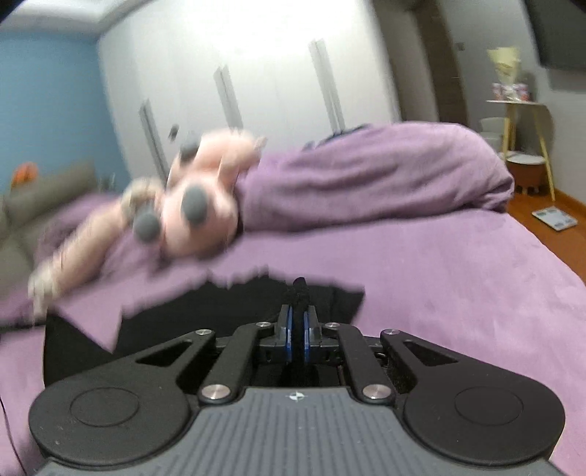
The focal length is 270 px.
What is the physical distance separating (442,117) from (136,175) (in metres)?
3.763

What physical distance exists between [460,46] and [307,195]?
2.884m

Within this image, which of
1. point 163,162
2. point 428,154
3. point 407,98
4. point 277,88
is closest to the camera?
point 428,154

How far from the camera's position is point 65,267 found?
2.199 feet

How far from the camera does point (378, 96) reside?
186.1 cm

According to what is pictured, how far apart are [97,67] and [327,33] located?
7.386 feet

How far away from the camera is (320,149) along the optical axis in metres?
0.649

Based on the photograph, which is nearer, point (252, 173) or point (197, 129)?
point (252, 173)

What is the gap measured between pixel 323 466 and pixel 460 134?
700mm

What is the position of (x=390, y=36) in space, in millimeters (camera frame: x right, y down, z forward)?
(1252, -2814, 2677)

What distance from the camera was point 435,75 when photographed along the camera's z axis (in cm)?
271.7

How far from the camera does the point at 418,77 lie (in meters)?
2.924

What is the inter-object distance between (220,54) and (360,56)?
113.8 centimetres

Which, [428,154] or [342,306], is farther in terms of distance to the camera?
[428,154]

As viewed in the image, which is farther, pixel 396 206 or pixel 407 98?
pixel 407 98

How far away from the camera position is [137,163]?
225.3cm

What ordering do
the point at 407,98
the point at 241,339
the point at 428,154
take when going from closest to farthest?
the point at 241,339, the point at 428,154, the point at 407,98

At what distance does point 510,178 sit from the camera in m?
0.473

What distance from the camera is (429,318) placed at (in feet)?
0.981

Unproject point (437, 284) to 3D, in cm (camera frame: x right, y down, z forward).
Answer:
(19.9, 5.3, 34.8)

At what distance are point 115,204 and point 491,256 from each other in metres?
1.081

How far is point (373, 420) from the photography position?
47mm

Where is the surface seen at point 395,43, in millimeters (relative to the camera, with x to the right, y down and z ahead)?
(1324, -2724, 2725)
